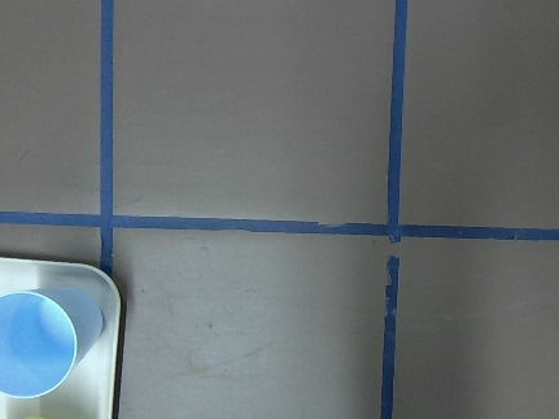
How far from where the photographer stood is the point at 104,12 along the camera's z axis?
502 millimetres

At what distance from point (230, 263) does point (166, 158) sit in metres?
0.102

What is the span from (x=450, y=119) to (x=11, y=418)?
44.8 cm

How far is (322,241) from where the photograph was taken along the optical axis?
50.1 centimetres

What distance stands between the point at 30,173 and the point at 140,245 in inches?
4.28

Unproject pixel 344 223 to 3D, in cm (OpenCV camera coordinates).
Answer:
(5.4, 1.2, 49.9)

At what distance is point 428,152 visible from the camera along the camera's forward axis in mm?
492

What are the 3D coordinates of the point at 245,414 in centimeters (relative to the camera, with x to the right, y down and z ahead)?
(-2.9, 17.5, 51.1)

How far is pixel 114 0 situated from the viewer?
19.74 inches

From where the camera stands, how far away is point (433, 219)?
49.5 centimetres

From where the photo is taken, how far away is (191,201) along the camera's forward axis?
0.505 metres

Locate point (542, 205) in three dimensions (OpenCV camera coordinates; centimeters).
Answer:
(22.0, -0.3, 48.9)

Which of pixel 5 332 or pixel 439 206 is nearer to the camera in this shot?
pixel 5 332

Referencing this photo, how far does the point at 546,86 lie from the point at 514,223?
0.116 m

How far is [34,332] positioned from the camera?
0.468 meters

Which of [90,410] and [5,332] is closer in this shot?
[5,332]

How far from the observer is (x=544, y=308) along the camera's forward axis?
1.618ft

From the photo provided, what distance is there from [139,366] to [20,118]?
22.9 cm

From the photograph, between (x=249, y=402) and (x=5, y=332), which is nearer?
(x=5, y=332)

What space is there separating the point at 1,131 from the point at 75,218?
0.306ft

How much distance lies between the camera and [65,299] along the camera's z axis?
17.87 inches
